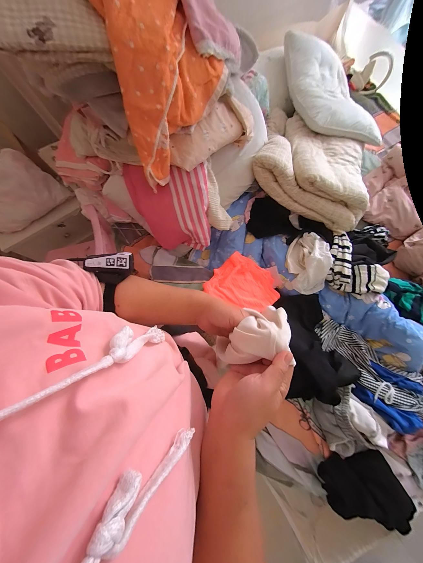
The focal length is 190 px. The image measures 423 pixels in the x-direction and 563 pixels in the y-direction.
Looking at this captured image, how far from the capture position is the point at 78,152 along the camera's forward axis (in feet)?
2.299

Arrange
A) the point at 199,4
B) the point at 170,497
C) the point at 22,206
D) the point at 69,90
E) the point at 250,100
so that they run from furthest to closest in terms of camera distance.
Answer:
the point at 22,206 > the point at 250,100 > the point at 69,90 > the point at 199,4 > the point at 170,497

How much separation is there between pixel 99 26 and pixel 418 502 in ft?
5.204

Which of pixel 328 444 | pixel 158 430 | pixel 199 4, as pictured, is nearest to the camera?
pixel 158 430

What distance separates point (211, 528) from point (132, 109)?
78.0cm

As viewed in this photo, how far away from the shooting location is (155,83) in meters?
0.455

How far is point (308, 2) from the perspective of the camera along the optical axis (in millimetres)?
1022

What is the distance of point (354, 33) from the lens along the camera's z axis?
3.321 feet

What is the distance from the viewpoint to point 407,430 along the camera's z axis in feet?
1.975

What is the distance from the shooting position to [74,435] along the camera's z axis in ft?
0.447

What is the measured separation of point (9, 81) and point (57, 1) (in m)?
0.532

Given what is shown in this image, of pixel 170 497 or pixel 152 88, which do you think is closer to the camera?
pixel 170 497

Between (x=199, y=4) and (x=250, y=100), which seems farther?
(x=250, y=100)

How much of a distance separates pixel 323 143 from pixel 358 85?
65.9cm

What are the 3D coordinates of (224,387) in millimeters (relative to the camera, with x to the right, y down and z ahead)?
(18, 139, 252)

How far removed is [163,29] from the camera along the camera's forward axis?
0.423 meters

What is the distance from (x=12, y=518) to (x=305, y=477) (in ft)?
2.840

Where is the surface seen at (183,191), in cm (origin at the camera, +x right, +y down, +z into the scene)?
(-9.7, -31.6, 67.6)

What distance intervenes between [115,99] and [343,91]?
1.104 metres

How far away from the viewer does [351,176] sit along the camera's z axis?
0.732m

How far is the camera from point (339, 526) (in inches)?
26.68

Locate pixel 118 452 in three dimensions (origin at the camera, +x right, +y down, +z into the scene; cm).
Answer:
(-6.5, 11.9, 13.4)
